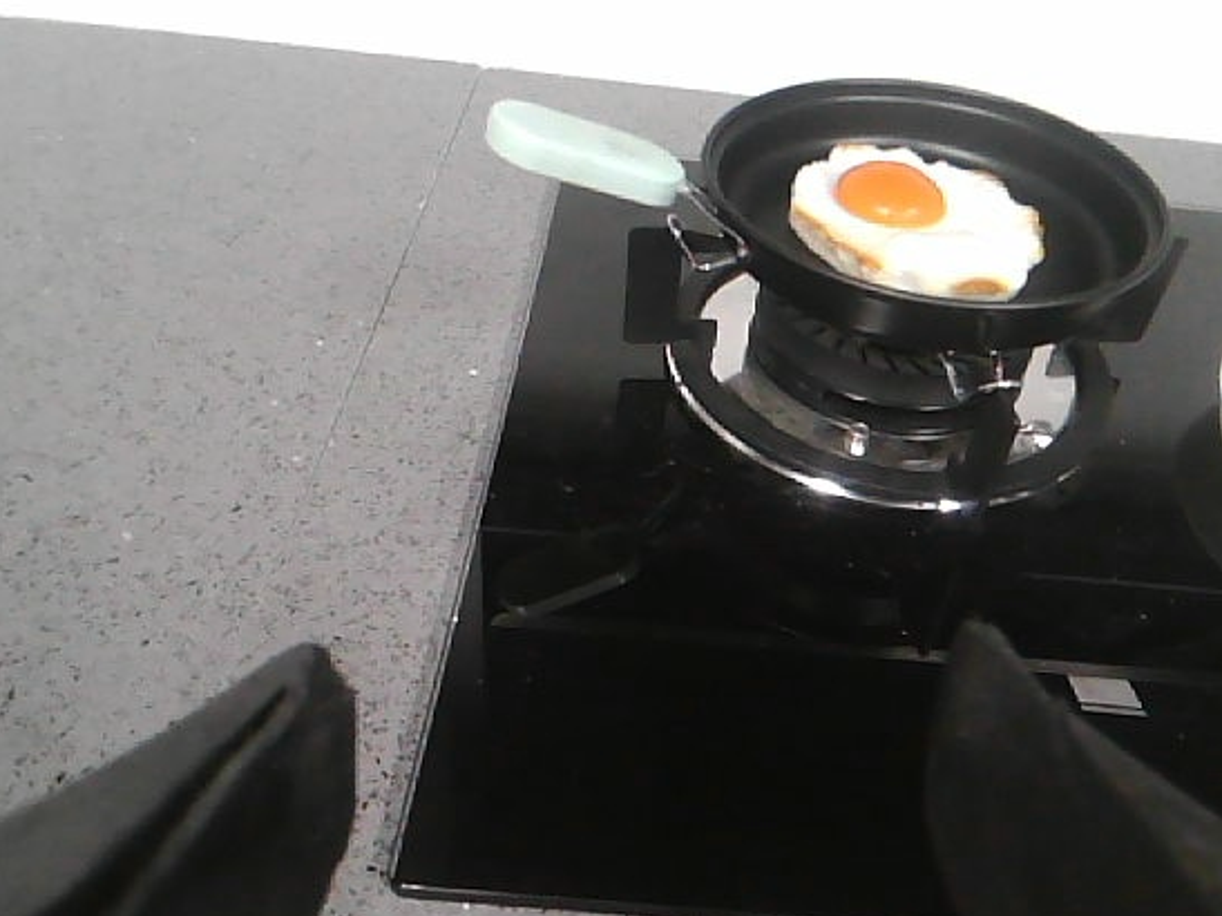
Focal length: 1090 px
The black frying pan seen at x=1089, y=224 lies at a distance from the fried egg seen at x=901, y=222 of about 8 centimeters.
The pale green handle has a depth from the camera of 33 centimeters.
